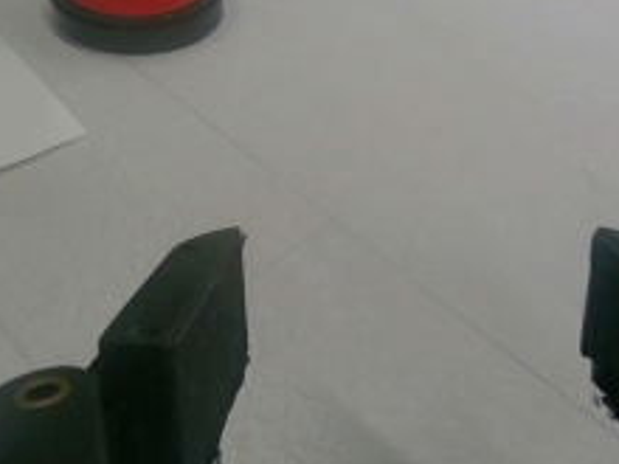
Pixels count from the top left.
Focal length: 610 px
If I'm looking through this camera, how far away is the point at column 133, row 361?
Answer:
2.7 inches
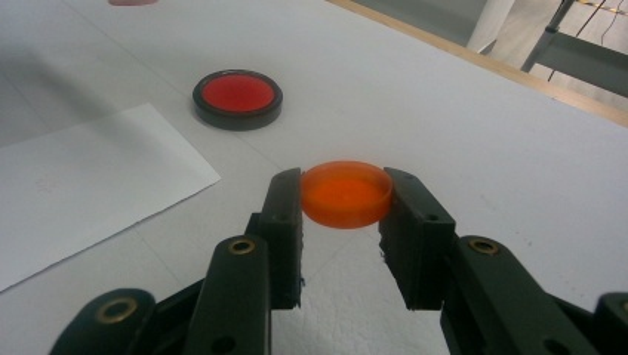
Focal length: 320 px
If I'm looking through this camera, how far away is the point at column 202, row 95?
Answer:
9.6 inches
